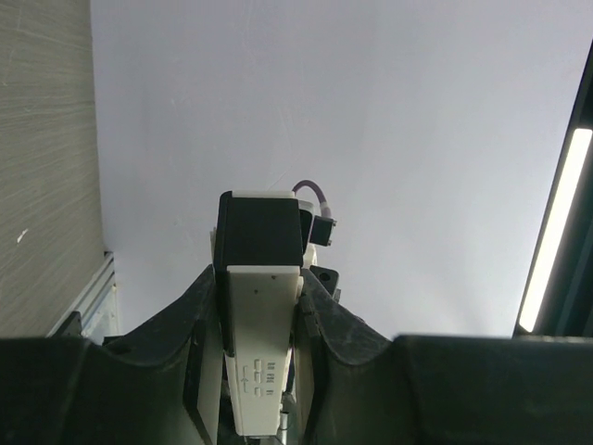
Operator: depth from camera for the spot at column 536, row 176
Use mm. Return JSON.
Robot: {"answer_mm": 890}
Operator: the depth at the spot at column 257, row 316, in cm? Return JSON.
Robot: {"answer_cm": 11.7}
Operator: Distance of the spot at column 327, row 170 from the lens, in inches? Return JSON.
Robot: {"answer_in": 31.9}
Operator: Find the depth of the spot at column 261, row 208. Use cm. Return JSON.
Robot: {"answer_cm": 11.5}
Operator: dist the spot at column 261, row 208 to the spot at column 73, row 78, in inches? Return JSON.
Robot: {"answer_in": 23.6}
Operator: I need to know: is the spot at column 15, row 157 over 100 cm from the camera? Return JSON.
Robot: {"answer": false}
